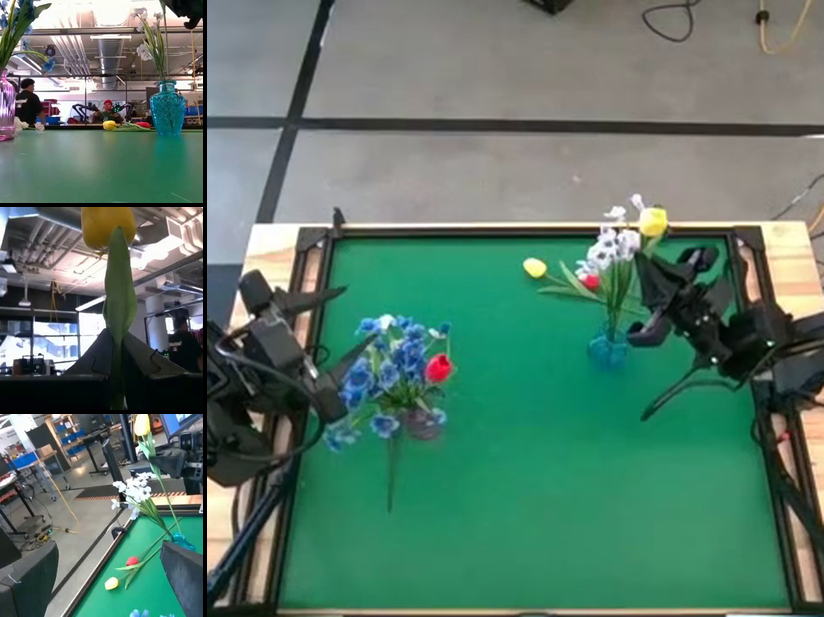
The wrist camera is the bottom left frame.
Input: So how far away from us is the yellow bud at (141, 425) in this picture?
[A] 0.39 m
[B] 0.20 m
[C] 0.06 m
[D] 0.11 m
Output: [A]
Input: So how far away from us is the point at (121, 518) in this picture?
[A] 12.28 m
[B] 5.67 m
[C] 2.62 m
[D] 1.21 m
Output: [C]
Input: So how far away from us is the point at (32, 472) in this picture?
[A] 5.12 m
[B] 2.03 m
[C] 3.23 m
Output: [A]
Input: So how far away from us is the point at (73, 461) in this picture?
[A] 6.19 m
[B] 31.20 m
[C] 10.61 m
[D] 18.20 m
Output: [A]
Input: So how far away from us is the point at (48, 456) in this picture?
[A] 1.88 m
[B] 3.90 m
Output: [B]
